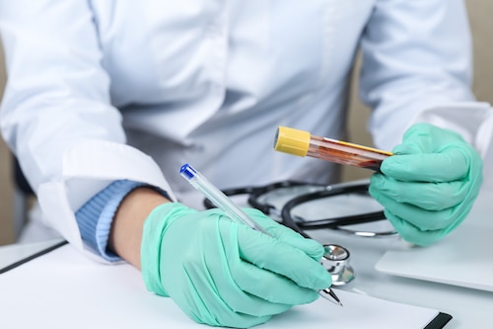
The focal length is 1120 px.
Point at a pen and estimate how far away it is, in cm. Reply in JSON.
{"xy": [233, 210], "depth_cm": 77.5}
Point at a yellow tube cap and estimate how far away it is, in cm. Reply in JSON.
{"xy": [292, 141], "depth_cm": 81.3}
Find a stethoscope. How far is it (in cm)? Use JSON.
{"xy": [300, 224], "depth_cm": 91.2}
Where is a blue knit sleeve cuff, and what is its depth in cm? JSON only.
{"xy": [103, 215], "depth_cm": 91.4}
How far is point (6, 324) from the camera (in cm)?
77.6
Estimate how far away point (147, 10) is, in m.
1.071
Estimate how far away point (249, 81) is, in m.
1.122
